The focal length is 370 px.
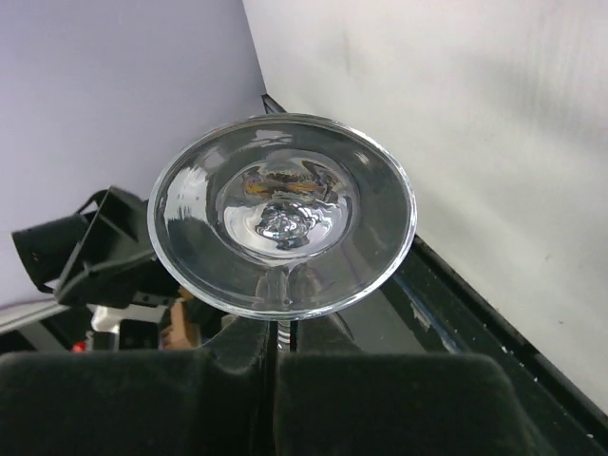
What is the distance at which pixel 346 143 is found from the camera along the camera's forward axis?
11.6 cm

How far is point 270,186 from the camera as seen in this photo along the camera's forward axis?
0.403 feet

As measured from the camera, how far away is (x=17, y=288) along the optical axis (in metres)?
0.810

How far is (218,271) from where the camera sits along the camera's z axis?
0.344 ft

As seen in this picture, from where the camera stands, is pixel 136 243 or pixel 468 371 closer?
pixel 468 371

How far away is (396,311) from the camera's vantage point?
1.440 feet

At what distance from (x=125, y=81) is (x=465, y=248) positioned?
2.309 feet

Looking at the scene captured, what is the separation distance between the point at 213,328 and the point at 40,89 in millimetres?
602

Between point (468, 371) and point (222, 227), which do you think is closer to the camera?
point (468, 371)

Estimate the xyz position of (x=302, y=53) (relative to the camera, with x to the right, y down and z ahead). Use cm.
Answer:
(-0.5, -20.4, 43.0)

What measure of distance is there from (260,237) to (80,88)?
29.44 inches

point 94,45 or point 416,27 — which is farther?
point 94,45

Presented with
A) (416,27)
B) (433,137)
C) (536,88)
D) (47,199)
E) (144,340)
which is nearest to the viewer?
(536,88)

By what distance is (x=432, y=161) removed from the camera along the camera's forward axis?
0.250m

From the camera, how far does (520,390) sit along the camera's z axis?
253mm

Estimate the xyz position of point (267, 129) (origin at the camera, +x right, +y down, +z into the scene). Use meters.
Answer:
(-0.013, -0.032, 0.119)

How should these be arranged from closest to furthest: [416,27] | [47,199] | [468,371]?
[468,371] → [416,27] → [47,199]

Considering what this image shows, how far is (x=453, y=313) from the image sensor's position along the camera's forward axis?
0.308 meters

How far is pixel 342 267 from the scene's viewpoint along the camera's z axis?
0.351 feet

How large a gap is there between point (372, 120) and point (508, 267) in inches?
6.53

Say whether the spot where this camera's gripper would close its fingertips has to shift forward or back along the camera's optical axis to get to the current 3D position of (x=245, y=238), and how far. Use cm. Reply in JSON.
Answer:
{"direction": "back", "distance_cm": 3.4}

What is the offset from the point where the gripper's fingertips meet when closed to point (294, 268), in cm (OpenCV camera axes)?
(0.2, -0.9, -4.1)

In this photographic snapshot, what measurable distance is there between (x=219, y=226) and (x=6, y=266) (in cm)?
90.4

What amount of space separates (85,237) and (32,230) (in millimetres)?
113

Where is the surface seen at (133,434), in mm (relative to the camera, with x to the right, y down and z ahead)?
(-14, 16, 30)

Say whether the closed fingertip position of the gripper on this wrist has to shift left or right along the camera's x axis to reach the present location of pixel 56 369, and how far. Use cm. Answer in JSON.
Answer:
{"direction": "left", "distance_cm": 1.6}

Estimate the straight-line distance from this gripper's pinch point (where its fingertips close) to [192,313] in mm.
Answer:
239
